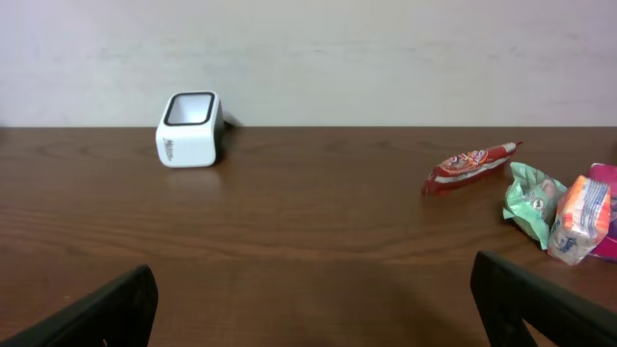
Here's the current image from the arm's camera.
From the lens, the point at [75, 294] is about 29.1 cm away.
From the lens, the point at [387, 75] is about 56.1 cm away.
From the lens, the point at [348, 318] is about 26.4 cm away.
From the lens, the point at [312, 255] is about 32.6 cm away.
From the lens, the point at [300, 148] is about 53.5 cm away.
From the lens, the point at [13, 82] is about 60.5 cm away.
